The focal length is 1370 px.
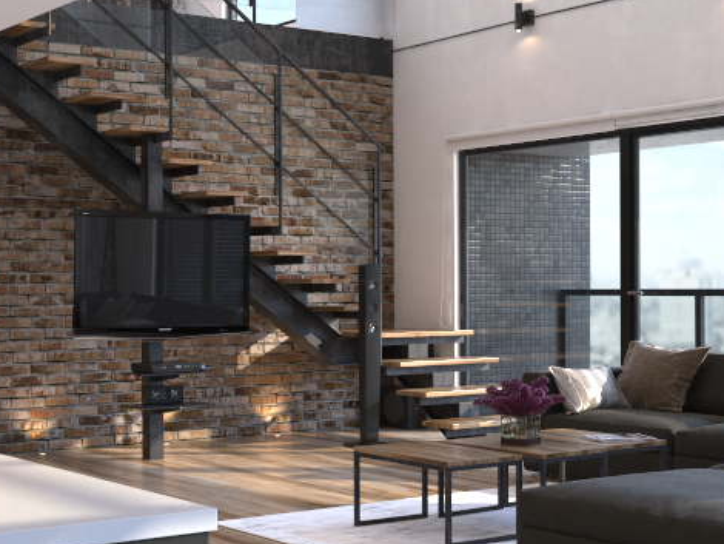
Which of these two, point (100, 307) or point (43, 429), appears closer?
point (100, 307)

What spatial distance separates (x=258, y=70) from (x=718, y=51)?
279cm

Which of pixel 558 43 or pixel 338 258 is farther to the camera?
pixel 338 258

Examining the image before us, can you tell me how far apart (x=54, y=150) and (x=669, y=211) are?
3.92m

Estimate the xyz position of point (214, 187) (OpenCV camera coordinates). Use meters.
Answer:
(-1.03, -0.59, 9.55)

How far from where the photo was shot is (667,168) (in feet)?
27.9

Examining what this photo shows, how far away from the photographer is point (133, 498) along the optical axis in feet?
7.48

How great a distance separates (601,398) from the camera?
7.51 meters

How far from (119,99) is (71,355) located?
70.5 inches

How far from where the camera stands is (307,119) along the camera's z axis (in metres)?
8.86

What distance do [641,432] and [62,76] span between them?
398cm

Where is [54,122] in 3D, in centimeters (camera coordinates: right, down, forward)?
(-189, -92, 833)

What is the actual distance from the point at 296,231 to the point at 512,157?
165cm

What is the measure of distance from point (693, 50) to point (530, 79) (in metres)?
1.38

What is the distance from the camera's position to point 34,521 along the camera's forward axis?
6.73 feet

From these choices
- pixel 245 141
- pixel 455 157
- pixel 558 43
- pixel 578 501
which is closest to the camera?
pixel 578 501

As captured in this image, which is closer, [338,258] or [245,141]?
[245,141]

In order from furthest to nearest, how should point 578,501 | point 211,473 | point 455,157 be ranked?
point 455,157 → point 211,473 → point 578,501

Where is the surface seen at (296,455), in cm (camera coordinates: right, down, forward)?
(-41, 115, 856)

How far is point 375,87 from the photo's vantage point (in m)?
10.4

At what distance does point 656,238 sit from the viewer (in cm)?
857

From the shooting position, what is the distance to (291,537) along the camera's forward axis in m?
5.73

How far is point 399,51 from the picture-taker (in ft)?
34.4
